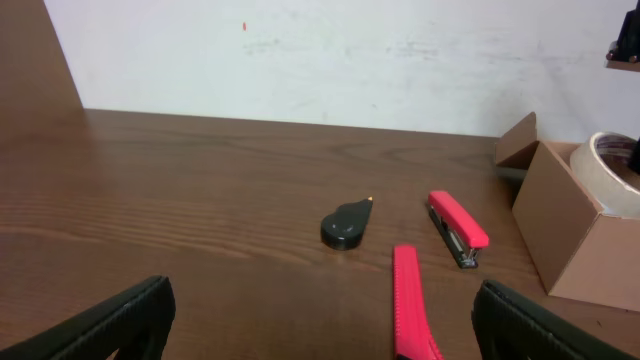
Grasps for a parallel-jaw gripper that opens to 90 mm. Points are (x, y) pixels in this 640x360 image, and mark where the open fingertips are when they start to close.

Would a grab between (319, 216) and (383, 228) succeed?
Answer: Yes

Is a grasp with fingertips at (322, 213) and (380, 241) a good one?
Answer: Yes

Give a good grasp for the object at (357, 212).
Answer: [[330, 212], [377, 236]]

